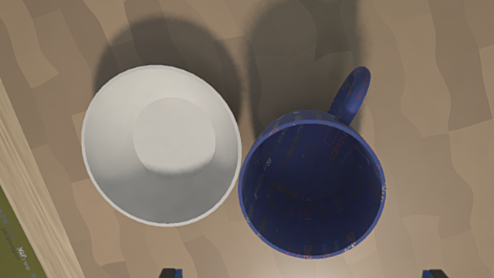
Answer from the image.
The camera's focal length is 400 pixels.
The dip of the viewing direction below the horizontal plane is 76 degrees.
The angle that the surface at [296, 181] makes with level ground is 0 degrees.
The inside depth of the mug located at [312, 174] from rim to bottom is 0.08 metres.
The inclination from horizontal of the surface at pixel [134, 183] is 51 degrees.
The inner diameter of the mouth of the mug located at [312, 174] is 0.08 metres.
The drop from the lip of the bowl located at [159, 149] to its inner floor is 0.04 metres.
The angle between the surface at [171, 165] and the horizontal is 0 degrees.
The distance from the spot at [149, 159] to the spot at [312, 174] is 0.14 metres.
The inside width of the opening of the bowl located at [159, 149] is 0.12 metres.
